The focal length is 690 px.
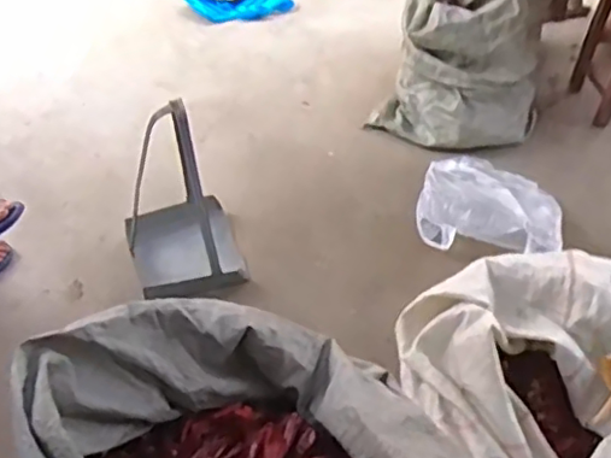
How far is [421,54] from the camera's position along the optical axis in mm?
2180

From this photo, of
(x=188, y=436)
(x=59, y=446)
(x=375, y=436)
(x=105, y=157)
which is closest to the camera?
(x=59, y=446)

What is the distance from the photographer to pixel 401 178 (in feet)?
6.901

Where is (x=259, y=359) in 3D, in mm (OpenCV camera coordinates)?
(-68, 184, 959)

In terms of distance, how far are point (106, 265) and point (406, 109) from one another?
3.499ft

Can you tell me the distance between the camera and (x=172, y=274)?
183.7 centimetres

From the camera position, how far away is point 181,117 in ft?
4.976

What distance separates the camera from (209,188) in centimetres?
203.3

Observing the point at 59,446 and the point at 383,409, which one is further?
the point at 383,409

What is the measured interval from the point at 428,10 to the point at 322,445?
158.2 cm

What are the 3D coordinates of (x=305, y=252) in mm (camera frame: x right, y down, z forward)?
(-8, 66, 1916)

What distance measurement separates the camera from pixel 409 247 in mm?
1921

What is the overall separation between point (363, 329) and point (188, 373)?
83.4 centimetres

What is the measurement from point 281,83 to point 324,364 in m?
1.422

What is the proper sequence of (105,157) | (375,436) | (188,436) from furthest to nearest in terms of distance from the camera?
1. (105,157)
2. (188,436)
3. (375,436)

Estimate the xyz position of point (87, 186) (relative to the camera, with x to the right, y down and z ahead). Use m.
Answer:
(-0.680, -0.132, 2.061)

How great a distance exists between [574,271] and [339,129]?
1.010 m

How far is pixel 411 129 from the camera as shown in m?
2.196

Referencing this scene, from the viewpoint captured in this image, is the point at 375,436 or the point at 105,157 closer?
the point at 375,436

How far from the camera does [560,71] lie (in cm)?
246.2

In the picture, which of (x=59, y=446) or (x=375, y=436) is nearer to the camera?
(x=59, y=446)

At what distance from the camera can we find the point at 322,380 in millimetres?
1002

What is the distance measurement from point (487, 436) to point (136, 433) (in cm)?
65.3
